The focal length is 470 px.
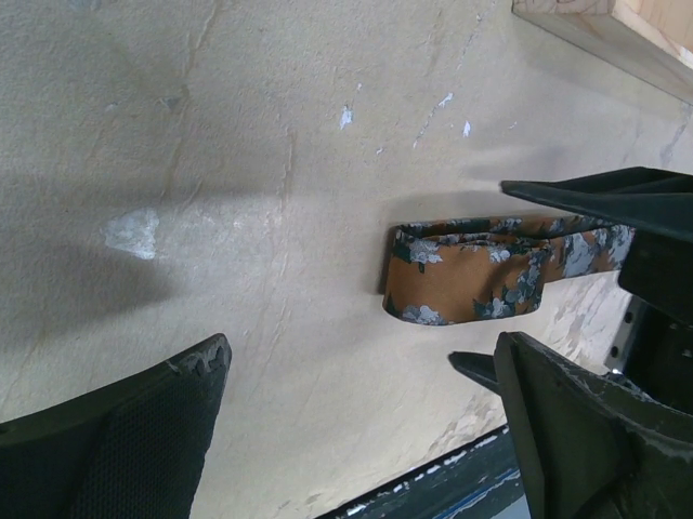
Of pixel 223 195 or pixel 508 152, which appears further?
pixel 508 152

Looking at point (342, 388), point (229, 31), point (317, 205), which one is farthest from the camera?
point (342, 388)

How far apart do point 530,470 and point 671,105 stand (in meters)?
0.354

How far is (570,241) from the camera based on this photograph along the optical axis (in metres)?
0.286

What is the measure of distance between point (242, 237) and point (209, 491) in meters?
0.122

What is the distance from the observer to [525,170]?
0.261 metres

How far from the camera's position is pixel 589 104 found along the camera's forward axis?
10.78 inches

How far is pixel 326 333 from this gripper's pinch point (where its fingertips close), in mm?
72

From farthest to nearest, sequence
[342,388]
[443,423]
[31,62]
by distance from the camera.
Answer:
[443,423] → [342,388] → [31,62]

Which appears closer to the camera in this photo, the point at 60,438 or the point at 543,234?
the point at 60,438

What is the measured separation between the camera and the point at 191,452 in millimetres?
125

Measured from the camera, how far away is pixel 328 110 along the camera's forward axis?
0.571 ft

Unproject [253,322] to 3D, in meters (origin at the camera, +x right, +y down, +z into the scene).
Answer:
(-0.037, 0.026, 0.192)

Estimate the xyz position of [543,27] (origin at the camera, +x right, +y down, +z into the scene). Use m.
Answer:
(0.098, -0.116, 0.222)

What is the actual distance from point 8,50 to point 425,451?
0.996 ft

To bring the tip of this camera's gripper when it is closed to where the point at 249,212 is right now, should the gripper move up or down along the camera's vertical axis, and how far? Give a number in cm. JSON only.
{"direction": "up", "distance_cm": 4.3}

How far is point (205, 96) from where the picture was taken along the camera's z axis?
148mm

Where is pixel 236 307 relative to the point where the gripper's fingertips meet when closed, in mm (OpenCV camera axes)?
(-50, -8, 37)

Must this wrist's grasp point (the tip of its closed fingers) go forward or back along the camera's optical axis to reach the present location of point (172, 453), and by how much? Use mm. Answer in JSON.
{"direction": "back", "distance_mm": 33}

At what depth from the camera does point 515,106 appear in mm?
233

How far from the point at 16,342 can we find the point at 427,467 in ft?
0.893

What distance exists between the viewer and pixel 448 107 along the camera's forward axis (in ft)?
0.679

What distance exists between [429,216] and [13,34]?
0.165 m

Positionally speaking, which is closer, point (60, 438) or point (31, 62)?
point (60, 438)

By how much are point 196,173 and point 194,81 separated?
2.8 cm

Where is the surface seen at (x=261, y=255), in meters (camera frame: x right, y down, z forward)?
(-0.032, -0.001, 0.182)

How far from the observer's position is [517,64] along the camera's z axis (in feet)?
0.728
